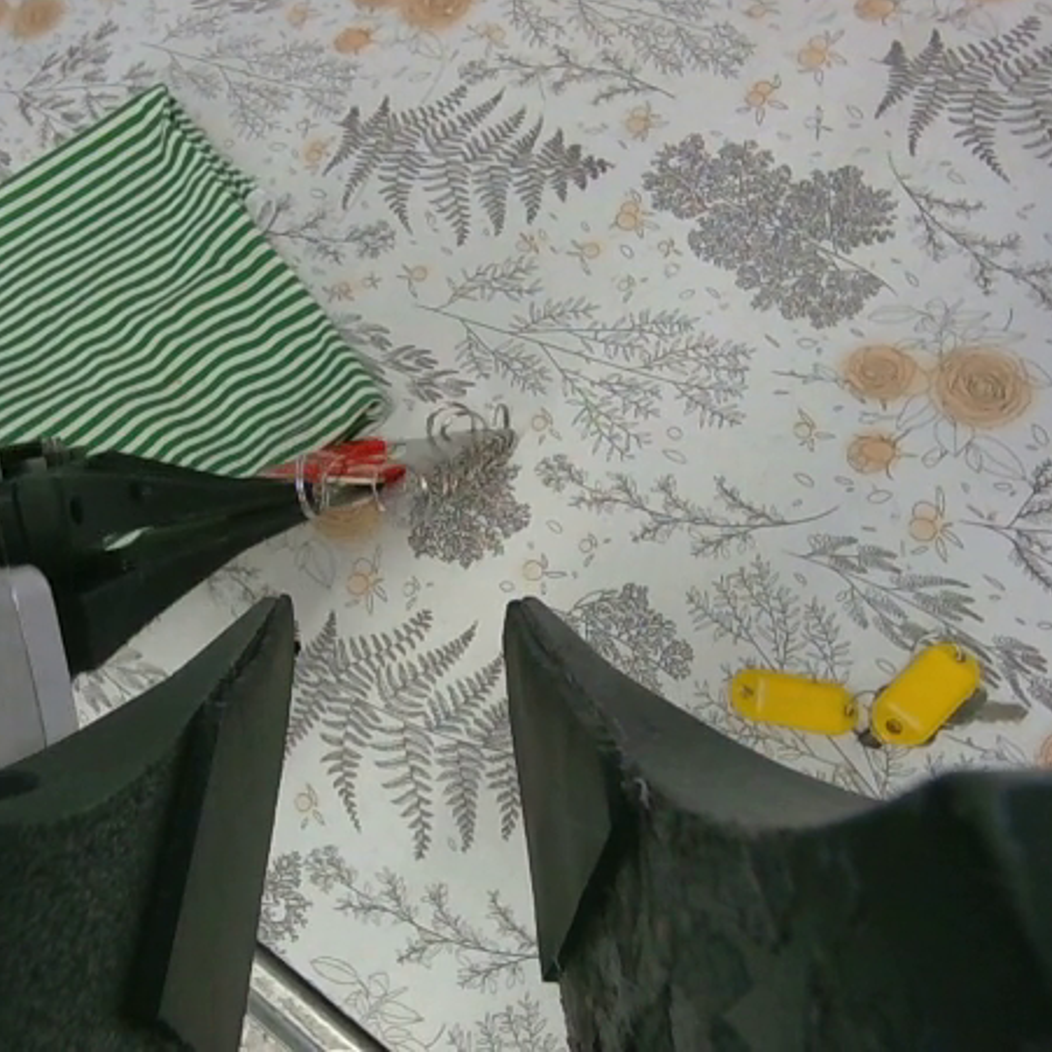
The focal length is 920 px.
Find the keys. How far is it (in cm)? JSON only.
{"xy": [794, 698], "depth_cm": 36.5}
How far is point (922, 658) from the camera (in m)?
0.360
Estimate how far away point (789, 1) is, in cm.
48.4
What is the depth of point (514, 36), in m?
0.515
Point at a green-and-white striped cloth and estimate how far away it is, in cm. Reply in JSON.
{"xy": [117, 306], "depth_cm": 49.9}
